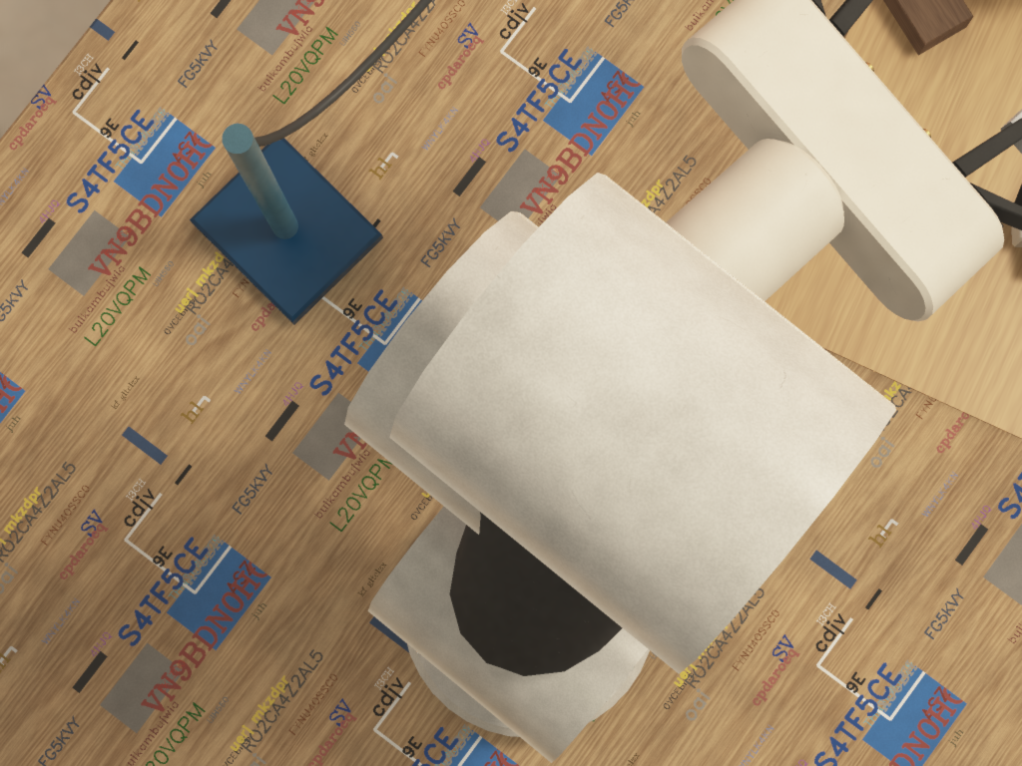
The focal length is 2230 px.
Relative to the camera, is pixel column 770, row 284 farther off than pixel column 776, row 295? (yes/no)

no

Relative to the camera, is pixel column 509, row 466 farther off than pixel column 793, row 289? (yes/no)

no

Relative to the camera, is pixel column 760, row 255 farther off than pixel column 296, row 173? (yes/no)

no

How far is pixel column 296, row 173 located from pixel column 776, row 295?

Somewhere around 0.27 m.

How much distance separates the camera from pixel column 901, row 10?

I'd say 1.23 m.

